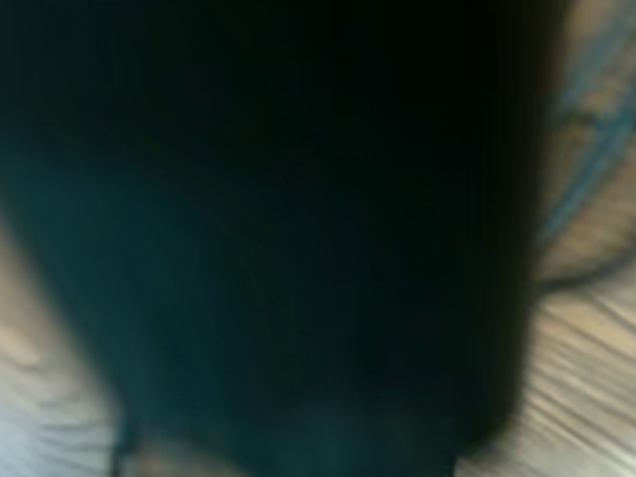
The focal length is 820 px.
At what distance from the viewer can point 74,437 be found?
0.476 meters

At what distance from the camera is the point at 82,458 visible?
1.531 ft

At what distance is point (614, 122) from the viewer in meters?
0.337

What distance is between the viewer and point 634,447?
295 mm

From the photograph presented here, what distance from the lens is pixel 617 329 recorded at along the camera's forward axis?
1.022ft

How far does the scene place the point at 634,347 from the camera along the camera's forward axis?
305 millimetres

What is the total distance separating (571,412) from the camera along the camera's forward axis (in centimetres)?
31.3

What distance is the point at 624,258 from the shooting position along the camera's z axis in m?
0.318

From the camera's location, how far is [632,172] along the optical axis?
1.070ft
